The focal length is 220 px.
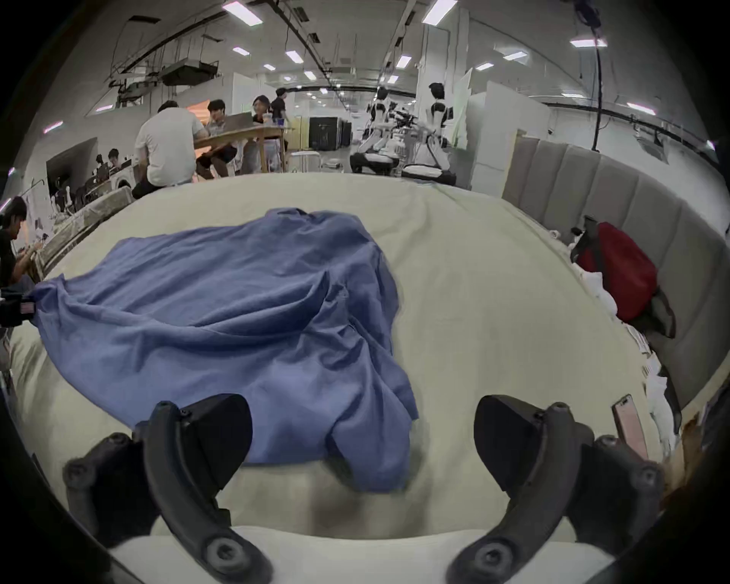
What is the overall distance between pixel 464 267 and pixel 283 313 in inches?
10.38

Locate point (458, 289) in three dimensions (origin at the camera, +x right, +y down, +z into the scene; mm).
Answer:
(119, -3, 260)

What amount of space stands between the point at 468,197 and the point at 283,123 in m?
1.972

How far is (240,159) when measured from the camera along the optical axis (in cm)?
204.1

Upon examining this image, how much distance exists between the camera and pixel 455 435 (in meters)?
0.127

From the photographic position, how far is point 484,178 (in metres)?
2.320

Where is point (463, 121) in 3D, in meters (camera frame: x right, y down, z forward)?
(1.486, -2.565, 2.372)

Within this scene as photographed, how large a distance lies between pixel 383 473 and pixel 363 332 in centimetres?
10.9

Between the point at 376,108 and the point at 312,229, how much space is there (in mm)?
3440

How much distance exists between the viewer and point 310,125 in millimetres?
5606

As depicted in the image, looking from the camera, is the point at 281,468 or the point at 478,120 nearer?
the point at 281,468

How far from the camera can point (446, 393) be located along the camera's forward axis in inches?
6.06

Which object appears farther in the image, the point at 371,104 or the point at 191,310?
the point at 371,104

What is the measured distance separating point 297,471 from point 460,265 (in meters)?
0.319

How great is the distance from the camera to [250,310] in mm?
179

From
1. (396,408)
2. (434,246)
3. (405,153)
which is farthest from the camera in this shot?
(405,153)

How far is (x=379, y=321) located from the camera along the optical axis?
7.26 inches

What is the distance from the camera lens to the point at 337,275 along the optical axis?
8.24 inches

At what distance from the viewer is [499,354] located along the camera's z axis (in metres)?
0.185

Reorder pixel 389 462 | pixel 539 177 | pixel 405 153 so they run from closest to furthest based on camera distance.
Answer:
pixel 389 462, pixel 539 177, pixel 405 153

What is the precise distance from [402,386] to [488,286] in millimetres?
208

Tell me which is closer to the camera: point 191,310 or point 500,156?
point 191,310

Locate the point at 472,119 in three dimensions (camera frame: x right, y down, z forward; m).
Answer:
(1.549, -2.499, 2.220)
